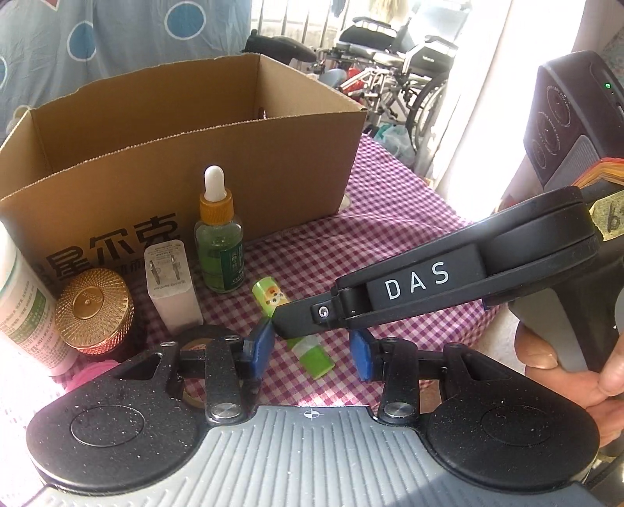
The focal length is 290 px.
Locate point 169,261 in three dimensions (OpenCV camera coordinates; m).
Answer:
(-0.082, 0.003, 0.155)

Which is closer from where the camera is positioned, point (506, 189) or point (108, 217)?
point (108, 217)

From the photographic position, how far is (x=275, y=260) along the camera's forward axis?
223mm

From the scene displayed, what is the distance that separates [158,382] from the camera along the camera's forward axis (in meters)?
0.07

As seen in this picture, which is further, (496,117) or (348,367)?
(496,117)

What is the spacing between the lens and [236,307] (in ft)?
0.62

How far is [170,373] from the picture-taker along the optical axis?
72mm

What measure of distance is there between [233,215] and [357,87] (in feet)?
3.42

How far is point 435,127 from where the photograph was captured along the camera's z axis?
41.00 inches

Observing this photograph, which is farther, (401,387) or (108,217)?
(108,217)

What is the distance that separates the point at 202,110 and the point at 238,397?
34.1cm

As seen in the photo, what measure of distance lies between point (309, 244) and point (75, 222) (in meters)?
0.18

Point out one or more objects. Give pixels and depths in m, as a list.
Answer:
- jar lid (91,307): 0.129 m
- dropper bottle (218,249): 0.164 m
- plain brown cardboard box (187,171): 0.156 m

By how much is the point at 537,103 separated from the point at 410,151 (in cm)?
120.7

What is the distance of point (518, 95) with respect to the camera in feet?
2.27

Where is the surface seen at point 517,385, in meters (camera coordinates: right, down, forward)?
(0.056, 0.035, 0.060)

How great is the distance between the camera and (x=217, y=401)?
62 millimetres

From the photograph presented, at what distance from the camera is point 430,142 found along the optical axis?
1087 millimetres
